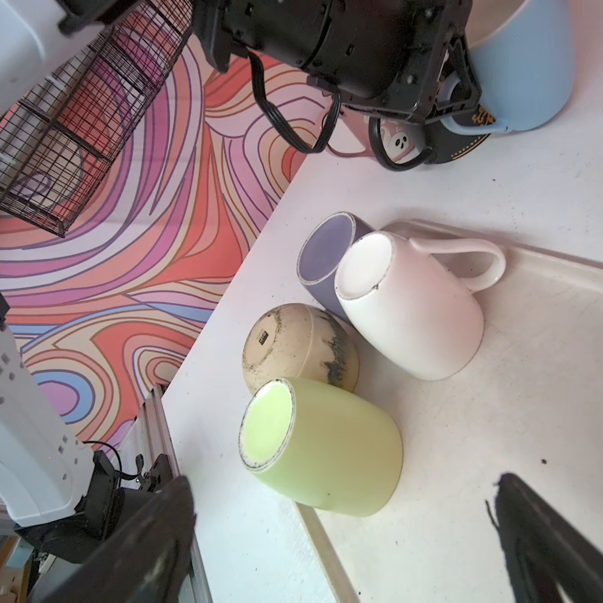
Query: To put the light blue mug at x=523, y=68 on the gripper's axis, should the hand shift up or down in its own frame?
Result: Up.
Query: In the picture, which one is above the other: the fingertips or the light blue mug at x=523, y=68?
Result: The light blue mug at x=523, y=68.
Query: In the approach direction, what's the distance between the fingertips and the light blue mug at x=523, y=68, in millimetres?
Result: 244 millimetres.
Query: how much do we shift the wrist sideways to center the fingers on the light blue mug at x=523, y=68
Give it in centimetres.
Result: Right 14.6 centimetres.
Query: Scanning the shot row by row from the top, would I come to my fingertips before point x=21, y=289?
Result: No.
